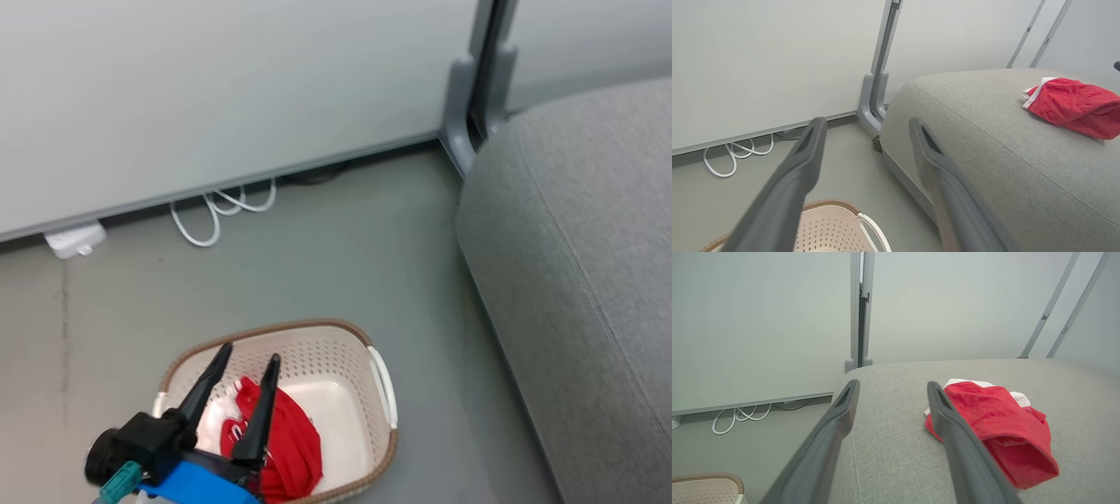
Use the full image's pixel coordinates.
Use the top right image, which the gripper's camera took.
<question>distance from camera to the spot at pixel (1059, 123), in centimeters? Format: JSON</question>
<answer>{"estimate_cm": 46.9}</answer>
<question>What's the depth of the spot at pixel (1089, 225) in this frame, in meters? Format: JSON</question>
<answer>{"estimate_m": 0.341}</answer>
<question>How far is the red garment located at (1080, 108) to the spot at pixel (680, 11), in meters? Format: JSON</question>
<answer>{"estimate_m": 0.802}</answer>
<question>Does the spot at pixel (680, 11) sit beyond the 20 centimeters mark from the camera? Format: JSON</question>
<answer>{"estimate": true}</answer>
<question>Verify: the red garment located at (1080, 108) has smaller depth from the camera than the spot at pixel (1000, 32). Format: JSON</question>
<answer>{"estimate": true}</answer>
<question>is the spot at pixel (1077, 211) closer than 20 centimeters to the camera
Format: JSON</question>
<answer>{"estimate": false}</answer>
